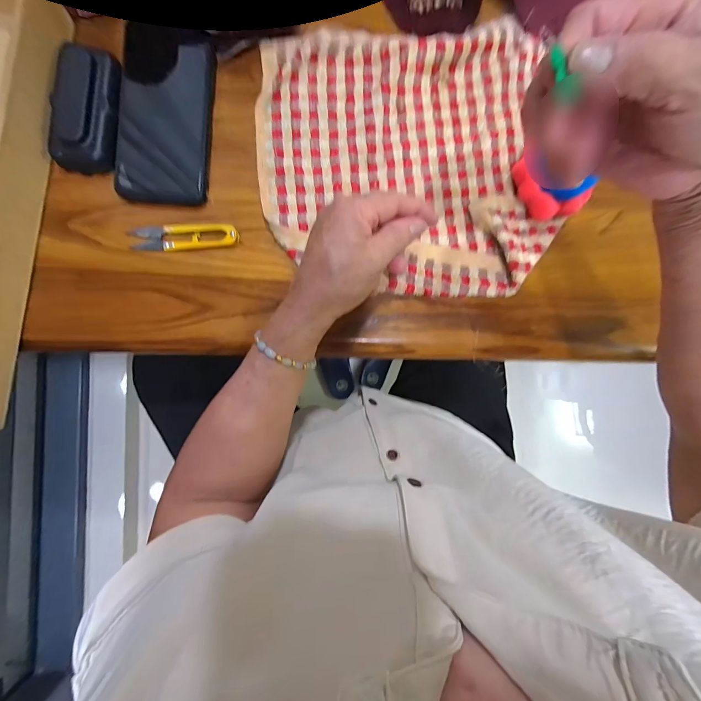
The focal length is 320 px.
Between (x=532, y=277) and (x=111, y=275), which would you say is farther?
(x=532, y=277)

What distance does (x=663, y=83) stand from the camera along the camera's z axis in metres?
0.141

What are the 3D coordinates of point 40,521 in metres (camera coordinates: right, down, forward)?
(-0.873, 0.481, 0.908)

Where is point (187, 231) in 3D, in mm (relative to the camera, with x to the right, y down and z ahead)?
(-150, -110, 297)

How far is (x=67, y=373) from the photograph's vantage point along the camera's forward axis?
0.918 m

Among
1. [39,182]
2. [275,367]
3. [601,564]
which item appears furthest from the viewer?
[39,182]

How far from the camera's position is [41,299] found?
0.293m

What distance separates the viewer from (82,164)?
28.8 cm

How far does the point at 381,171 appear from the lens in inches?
12.45

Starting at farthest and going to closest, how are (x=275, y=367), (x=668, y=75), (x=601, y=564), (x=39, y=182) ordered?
(x=39, y=182) > (x=275, y=367) > (x=601, y=564) > (x=668, y=75)

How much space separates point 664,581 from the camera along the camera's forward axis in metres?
0.168

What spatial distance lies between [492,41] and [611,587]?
459mm

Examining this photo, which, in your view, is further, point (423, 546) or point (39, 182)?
point (39, 182)

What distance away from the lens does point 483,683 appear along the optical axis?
14.2cm

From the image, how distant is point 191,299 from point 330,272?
0.155 m

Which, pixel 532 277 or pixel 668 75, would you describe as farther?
pixel 532 277

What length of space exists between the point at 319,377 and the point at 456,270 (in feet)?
2.498

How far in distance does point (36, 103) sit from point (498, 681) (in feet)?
1.654

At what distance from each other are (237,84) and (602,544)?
1.527ft

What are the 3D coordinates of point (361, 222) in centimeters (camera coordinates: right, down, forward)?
(0.8, -9.0, 22.6)

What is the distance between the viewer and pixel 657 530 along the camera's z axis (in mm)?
209

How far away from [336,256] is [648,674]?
0.794 ft

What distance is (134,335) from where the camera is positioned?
284mm
